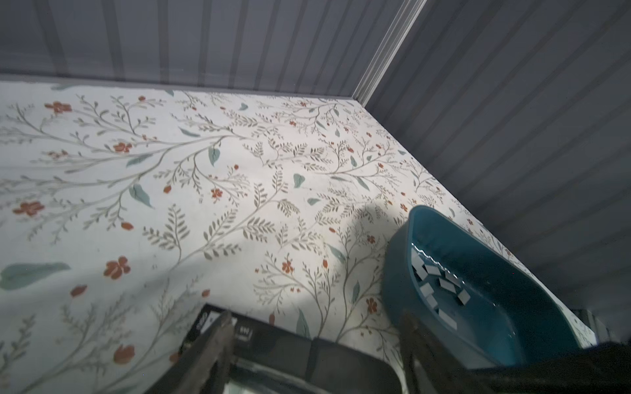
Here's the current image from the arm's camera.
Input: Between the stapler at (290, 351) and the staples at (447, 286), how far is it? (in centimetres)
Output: 26.6 centimetres
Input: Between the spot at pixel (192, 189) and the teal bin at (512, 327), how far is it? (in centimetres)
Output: 47.2 centimetres
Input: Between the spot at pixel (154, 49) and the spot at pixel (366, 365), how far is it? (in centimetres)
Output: 44.7 centimetres
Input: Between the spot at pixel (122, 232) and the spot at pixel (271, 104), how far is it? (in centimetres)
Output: 32.4 centimetres
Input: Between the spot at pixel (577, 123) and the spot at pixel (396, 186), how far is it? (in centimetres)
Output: 36.1 centimetres
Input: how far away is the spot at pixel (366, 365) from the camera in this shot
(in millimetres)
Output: 149 millimetres
